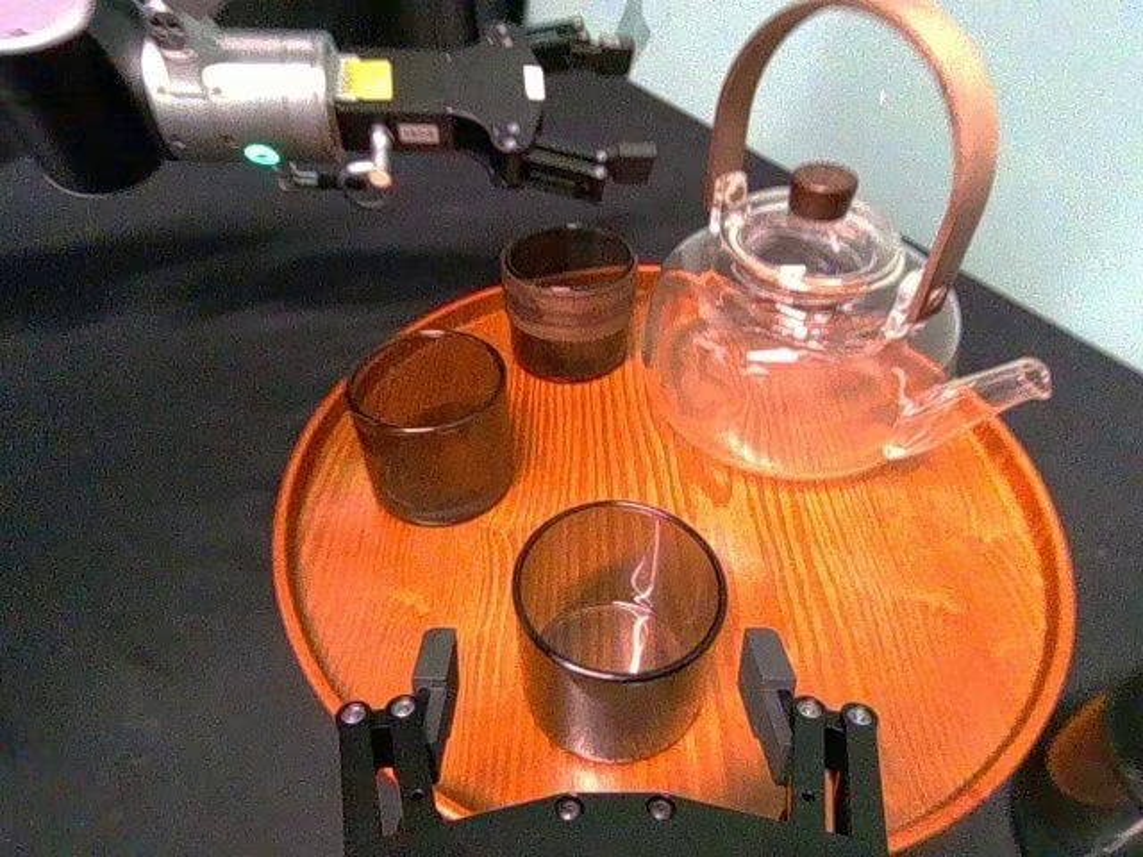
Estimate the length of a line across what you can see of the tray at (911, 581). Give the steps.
Physical size ~ 29.8 cm
Edges: (280, 498), (1053, 704)
Size in the image = sqrt((1053 - 280)**2 + (704 - 498)**2) = 800 px
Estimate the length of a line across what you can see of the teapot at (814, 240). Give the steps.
Physical size ~ 13.5 cm
Edges: (661, 271), (983, 207)
Size in the image = sqrt((983 - 661)**2 + (271 - 207)**2) = 328 px
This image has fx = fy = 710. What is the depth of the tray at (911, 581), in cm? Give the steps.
Distance = focal length * physical size / size in the image = 710 * 29.8 / 800 = 26.4 cm
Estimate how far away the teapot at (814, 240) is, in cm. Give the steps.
Distance = focal length * physical size / size in the image = 710 * 13.5 / 328 = 29.2 cm
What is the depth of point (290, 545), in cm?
28.7
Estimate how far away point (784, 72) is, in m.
0.560
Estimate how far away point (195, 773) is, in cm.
23.3
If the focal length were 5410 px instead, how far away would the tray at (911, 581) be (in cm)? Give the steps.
Distance = focal length * physical size / size in the image = 5410 * 29.8 / 800 = 201.5 cm
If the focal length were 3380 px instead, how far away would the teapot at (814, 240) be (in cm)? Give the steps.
Distance = focal length * physical size / size in the image = 3380 * 13.5 / 328 = 139.1 cm
